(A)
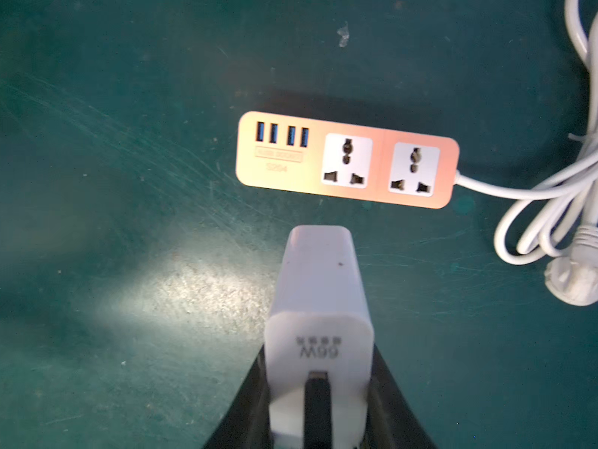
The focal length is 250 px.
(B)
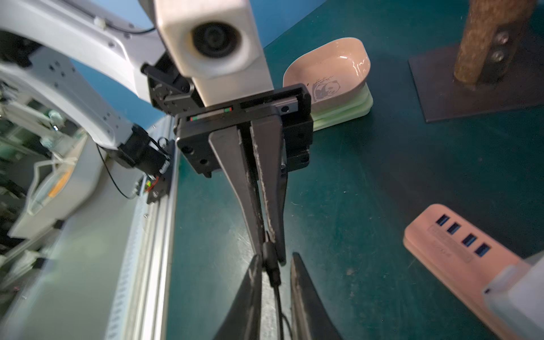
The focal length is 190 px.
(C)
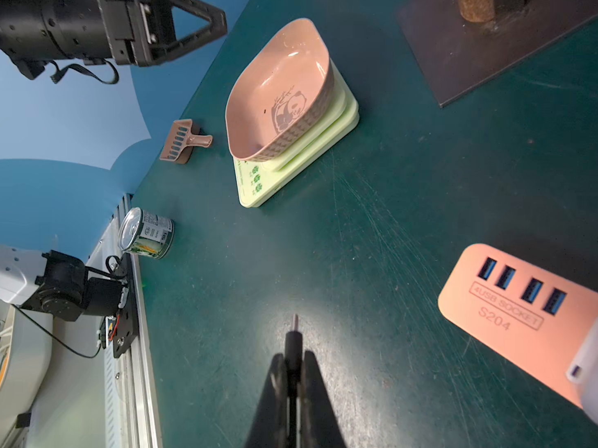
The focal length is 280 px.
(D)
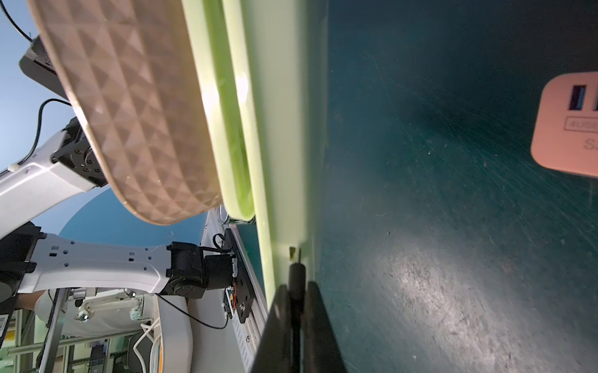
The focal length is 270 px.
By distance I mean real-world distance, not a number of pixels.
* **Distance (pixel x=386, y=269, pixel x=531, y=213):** 12.8 cm.
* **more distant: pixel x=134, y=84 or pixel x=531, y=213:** Pixel x=531, y=213.
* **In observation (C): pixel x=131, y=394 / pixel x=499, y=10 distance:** 62.6 cm.
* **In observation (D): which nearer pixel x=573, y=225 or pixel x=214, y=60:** Pixel x=214, y=60.
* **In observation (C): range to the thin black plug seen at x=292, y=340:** 10.1 cm.
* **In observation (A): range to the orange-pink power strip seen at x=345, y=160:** 17.9 cm.
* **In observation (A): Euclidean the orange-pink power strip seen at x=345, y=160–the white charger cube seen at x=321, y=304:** 13.5 cm.
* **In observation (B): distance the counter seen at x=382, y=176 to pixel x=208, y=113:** 24.1 cm.
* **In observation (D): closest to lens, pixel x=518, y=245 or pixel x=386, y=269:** Pixel x=518, y=245.
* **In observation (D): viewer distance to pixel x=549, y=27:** 17.3 cm.
